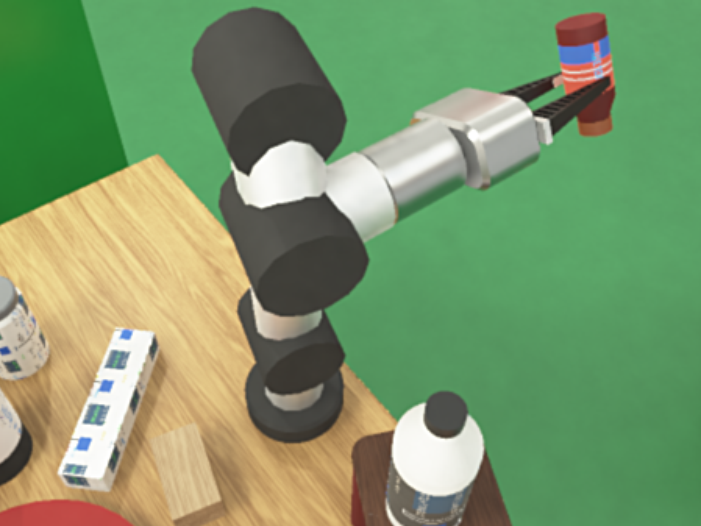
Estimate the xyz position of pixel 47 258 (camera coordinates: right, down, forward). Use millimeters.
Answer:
(-393, -7, 994)

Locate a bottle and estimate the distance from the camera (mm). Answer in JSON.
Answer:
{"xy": [587, 67], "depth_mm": 620}

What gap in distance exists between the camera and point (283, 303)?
0.530 m

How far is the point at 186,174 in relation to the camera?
215.5 centimetres

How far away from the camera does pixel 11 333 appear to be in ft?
2.684

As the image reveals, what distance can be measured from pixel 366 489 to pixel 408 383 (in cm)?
109.7

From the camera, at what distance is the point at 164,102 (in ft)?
7.712

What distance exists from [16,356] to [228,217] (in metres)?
0.433

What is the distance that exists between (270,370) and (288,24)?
328 mm

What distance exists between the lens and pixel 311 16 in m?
2.664

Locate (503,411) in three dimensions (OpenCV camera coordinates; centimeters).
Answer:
(34.7, 33.5, 170.0)

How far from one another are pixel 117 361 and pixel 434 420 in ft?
1.539

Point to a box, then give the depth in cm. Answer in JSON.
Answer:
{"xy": [110, 411], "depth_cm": 82.0}

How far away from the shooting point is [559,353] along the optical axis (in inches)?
70.71

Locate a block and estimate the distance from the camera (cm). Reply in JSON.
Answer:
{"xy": [186, 478], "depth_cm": 76.9}

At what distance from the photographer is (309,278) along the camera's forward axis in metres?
0.520

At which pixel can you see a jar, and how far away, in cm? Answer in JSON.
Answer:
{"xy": [2, 326], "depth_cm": 80.4}

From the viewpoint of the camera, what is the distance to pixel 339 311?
6.118ft
